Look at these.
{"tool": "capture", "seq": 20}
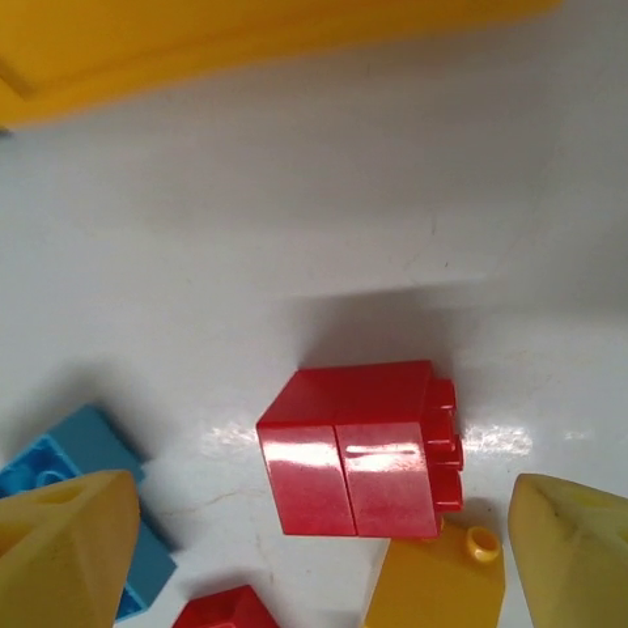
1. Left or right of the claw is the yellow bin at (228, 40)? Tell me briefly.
Left, I think.
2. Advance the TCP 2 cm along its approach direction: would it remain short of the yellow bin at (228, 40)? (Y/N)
Y
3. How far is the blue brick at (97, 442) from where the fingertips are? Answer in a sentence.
It's 10.0 cm.
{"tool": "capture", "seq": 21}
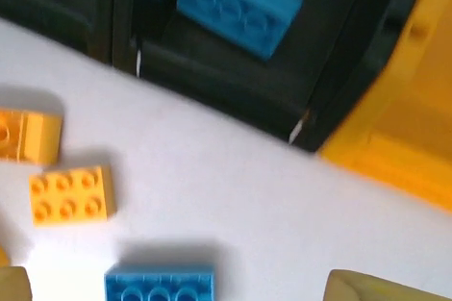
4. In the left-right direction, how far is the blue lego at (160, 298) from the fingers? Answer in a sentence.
It comes to 1.0 cm left.
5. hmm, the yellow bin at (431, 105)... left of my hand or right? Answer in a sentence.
It's right for the yellow bin at (431, 105).
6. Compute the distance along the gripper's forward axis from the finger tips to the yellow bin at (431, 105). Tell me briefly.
13.5 cm.
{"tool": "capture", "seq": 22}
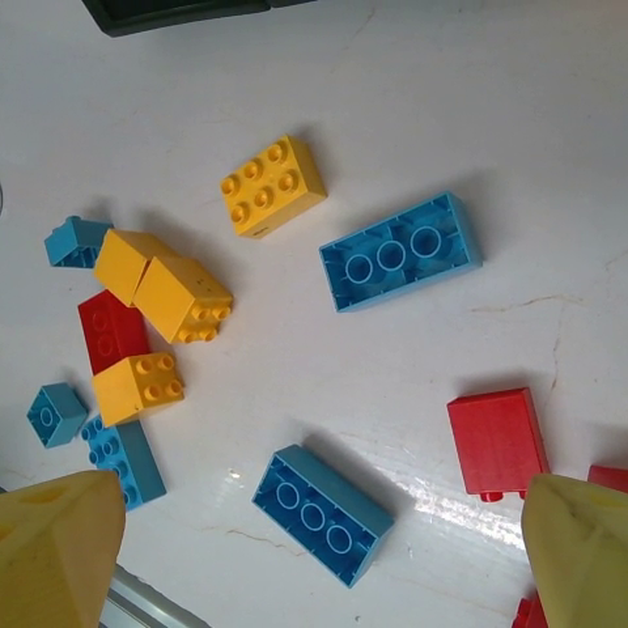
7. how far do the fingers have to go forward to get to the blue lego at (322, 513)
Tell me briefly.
Around 10.4 cm to go.
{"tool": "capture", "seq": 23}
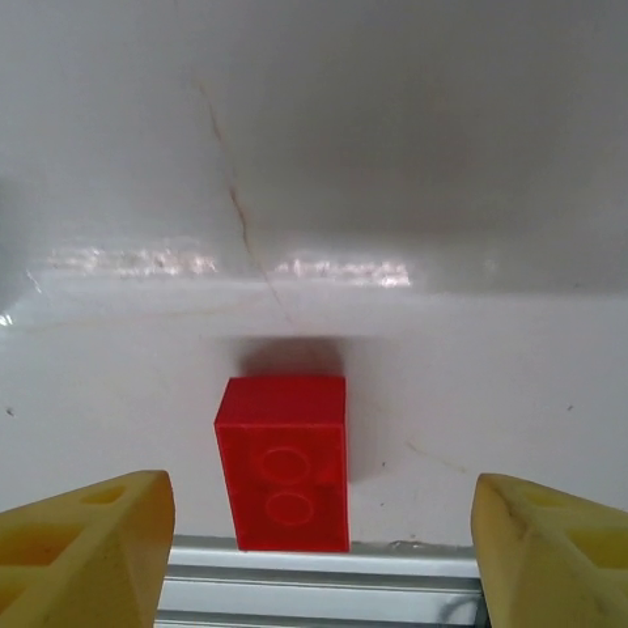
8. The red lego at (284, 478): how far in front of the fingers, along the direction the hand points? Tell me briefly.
3.0 cm in the pointing direction.
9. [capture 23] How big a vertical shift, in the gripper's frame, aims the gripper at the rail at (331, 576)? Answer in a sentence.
That's 9.8 cm down, gripper frame.
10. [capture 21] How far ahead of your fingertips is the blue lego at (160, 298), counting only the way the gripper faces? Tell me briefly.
Looks like 8.9 cm.
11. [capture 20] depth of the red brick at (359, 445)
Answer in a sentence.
It's 11.3 cm away.
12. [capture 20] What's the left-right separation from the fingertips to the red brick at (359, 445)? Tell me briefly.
0.8 cm right, more or less.
